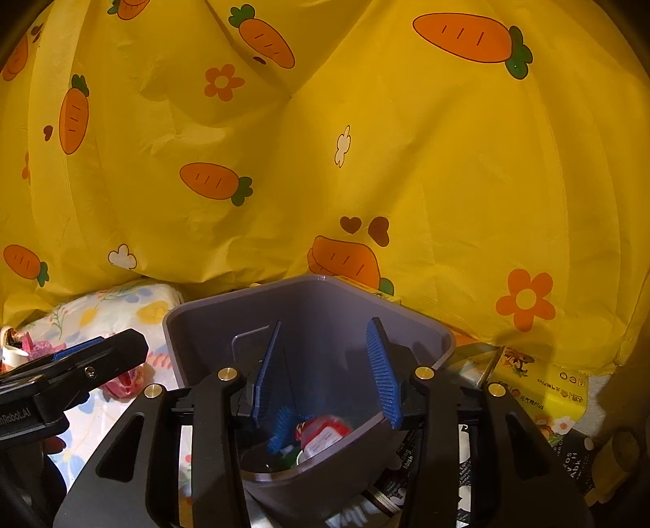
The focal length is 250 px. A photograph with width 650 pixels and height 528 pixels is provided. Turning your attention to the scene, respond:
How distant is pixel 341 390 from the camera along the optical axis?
0.362 m

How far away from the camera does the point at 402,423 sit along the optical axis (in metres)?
0.063

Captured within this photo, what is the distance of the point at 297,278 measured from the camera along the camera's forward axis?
0.357 metres

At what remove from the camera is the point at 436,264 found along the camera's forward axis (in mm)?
337

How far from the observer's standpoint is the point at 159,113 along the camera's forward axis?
38.2 cm

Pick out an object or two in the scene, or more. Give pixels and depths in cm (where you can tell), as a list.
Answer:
- grey bin [422,337]: 24.4 cm
- yellow carton [540,390]

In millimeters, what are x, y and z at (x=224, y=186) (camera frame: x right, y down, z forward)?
(-216, -175, 504)

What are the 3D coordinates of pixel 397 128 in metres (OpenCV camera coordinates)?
(0.103, -0.192, 0.301)

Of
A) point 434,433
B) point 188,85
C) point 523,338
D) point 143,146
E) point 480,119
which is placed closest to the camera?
point 434,433

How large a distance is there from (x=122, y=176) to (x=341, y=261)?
19.24 inches

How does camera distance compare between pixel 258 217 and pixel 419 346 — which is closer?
pixel 419 346

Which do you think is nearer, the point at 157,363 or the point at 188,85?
the point at 157,363

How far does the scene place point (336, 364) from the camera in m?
0.364

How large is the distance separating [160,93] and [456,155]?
1.887ft

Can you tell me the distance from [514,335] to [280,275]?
0.522 metres

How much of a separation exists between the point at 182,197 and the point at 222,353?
36.2cm

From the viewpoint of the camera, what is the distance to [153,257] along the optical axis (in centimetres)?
43.8

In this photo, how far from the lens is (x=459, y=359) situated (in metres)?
0.271
